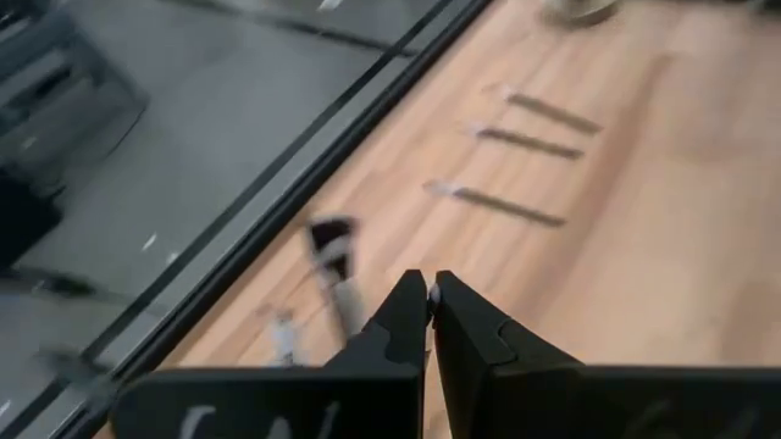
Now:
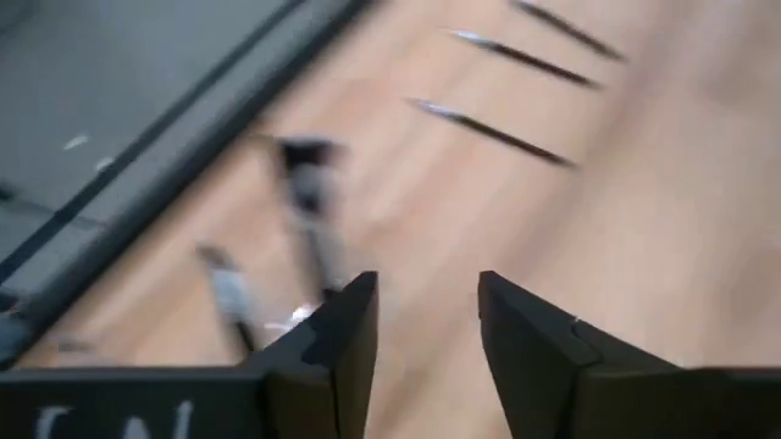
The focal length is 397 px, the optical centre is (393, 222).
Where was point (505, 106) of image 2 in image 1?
[505, 180]
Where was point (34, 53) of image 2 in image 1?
[125, 170]
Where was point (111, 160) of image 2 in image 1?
[178, 254]
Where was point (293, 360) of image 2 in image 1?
on the gripper
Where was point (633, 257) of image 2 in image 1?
[630, 300]
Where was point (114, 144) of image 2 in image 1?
[182, 240]
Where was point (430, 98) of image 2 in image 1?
[441, 179]
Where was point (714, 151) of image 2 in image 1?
[695, 202]
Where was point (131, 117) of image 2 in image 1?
[197, 216]
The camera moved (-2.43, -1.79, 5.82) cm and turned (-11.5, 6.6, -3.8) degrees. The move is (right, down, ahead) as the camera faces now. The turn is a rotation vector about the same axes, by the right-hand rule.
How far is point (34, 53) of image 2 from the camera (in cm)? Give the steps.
Same point in image 1: (125, 170)
Lens distortion: small
Without the rotation = (125, 170) rotated by (11.5, -6.6, 3.8) degrees = (42, 54)
Shift in x = 42 - 34 = 8 px, too small to triangulate
Depth by eye ≈ 171.3 cm
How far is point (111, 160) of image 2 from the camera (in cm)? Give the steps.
Same point in image 1: (178, 254)
Lens distortion: small
Without the rotation = (178, 254) rotated by (11.5, -6.6, 3.8) degrees = (113, 156)
Shift in y = 156 - 160 = -4 px, too small to triangulate
Depth by eye ≈ 146.3 cm
